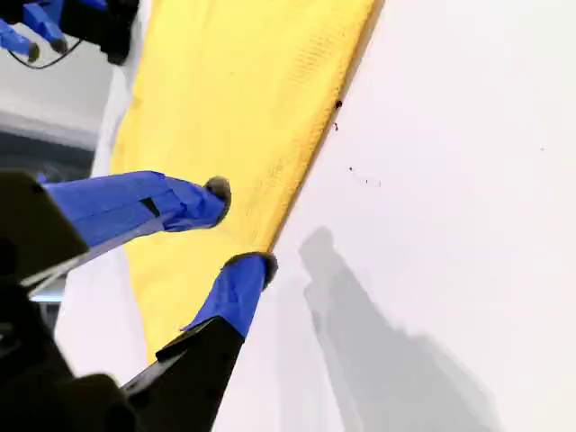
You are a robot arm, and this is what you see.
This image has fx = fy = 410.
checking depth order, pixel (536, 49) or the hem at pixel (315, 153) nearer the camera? pixel (536, 49)
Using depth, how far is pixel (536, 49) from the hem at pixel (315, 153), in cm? 9
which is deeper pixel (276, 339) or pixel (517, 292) pixel (276, 339)
